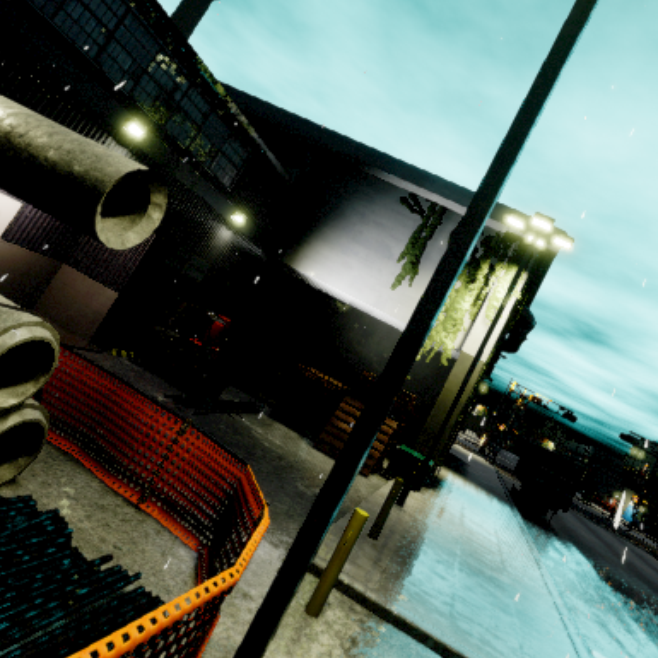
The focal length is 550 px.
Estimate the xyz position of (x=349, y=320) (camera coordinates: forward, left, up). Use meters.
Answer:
(25.94, -1.15, 0.49)

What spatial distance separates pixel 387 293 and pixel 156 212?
14853 mm

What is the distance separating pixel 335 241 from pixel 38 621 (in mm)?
18757

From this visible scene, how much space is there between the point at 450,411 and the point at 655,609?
12265mm

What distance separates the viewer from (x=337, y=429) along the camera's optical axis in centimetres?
1881

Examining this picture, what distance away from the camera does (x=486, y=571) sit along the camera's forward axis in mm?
12706

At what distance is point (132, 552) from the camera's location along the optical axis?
6.81 m

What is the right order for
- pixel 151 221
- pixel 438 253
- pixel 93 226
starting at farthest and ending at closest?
pixel 438 253
pixel 151 221
pixel 93 226

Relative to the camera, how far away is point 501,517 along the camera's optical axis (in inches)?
870

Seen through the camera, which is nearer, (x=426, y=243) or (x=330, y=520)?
(x=330, y=520)

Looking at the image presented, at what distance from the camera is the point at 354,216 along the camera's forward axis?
2242cm

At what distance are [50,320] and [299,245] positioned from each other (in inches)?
376

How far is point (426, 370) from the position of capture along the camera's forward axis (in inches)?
970

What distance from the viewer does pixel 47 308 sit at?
16584 millimetres

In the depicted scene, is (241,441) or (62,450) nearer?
(62,450)

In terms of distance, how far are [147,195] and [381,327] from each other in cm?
1889

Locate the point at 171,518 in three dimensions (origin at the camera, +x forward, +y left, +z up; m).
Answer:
(7.73, 1.92, -2.39)

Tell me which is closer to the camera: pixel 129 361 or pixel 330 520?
pixel 330 520

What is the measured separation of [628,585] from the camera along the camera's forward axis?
23047 mm

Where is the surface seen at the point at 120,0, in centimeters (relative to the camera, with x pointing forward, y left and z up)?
(1162, 425, 688)

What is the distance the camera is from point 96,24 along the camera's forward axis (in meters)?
11.5

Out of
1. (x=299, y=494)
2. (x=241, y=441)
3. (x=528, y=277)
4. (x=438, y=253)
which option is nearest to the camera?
(x=299, y=494)

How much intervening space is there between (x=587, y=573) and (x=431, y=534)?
11.3 metres
